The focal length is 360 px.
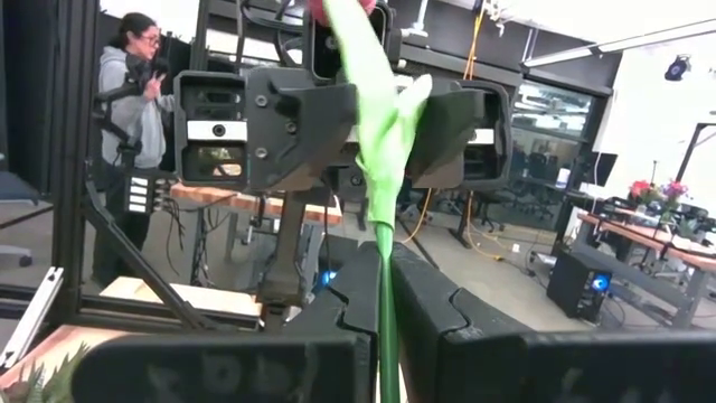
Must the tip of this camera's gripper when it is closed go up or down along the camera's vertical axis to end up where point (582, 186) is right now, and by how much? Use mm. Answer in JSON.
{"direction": "up", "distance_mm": 158}

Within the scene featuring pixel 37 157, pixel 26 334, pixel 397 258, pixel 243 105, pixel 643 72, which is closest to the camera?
pixel 397 258

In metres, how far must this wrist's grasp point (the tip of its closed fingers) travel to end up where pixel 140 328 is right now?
0.701

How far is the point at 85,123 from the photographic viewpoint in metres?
0.570

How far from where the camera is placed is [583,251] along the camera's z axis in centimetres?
346.6

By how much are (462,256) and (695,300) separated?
77.34 inches

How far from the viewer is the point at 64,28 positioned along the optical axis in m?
0.529

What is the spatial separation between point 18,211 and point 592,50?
6.041 metres

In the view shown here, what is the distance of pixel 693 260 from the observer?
250.2 centimetres

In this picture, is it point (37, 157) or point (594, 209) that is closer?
point (37, 157)

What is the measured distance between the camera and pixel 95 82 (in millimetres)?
571

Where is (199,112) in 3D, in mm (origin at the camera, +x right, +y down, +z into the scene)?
(-81, -45, 190)

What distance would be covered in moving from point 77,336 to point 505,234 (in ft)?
15.811

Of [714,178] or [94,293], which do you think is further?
[714,178]

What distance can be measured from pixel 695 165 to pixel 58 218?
14.968 feet

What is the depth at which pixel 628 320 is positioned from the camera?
3100 mm

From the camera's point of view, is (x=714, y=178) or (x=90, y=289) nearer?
(x=90, y=289)

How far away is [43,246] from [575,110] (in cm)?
556.3

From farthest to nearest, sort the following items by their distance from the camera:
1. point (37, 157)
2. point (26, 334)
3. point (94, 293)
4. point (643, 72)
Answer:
point (643, 72), point (37, 157), point (94, 293), point (26, 334)

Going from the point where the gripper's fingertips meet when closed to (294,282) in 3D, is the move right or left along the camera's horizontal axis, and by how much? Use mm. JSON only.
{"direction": "left", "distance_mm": 119}

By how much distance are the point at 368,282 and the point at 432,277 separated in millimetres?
14

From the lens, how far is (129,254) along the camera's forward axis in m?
0.621

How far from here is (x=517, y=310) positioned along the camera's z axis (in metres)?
3.100

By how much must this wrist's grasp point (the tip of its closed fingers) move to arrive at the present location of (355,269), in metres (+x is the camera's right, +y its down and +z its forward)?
(-0.011, -0.002, -0.024)

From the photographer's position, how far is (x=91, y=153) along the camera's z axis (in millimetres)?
589

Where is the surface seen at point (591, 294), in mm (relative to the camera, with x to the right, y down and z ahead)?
(2042, 830, 3133)

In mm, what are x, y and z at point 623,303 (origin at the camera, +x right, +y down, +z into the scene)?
(2426, 948, 3266)
